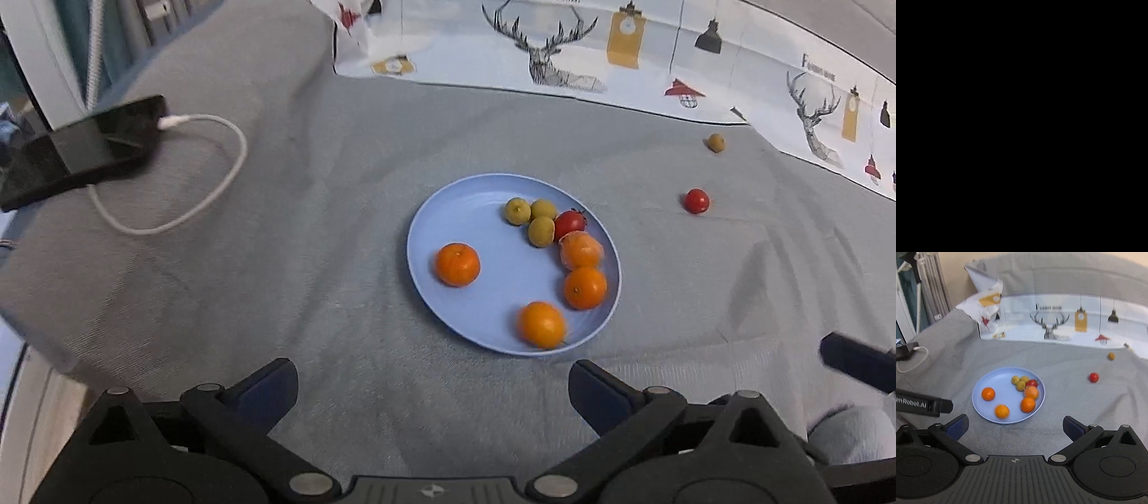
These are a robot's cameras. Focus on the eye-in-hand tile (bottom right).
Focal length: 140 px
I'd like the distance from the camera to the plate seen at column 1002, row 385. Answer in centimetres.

42.1

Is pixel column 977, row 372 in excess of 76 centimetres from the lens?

No

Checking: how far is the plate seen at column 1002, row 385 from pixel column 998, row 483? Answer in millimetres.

383

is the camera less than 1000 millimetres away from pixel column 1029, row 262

Yes

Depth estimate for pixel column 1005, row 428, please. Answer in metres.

0.322

